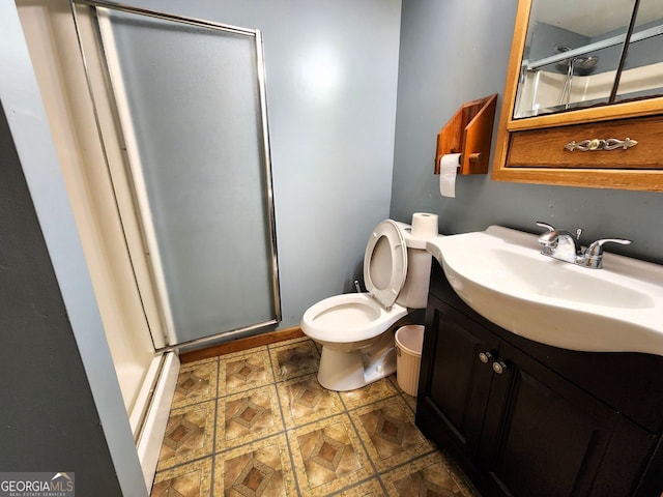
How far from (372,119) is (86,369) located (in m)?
1.66

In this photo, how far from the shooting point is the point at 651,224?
715 mm

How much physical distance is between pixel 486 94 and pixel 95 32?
157 centimetres

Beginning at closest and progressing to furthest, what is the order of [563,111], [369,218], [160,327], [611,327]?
[611,327], [563,111], [160,327], [369,218]

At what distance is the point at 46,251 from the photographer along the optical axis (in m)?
0.50

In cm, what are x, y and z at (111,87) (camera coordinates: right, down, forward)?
(-92, -67, 114)

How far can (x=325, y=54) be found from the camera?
1.44m

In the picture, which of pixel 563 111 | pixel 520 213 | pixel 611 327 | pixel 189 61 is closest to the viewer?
pixel 611 327

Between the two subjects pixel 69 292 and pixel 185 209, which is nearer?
pixel 69 292

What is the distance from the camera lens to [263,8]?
4.24 feet

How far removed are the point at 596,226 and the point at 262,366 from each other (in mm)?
1643

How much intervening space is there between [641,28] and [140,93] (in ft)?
5.56

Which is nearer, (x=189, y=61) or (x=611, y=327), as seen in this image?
(x=611, y=327)

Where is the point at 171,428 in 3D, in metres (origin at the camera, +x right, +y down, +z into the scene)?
(-0.73, 0.82, 1.25)

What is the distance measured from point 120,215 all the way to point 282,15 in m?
1.23

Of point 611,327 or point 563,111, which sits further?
point 563,111

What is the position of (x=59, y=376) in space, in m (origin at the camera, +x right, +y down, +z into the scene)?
(-0.55, 0.26, 0.55)

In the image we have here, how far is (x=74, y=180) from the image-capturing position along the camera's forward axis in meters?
1.01

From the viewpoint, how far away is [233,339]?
5.67 ft

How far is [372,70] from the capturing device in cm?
155

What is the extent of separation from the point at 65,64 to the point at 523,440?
1949mm

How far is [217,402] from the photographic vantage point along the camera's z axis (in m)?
1.38

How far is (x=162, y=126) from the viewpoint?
1.25m
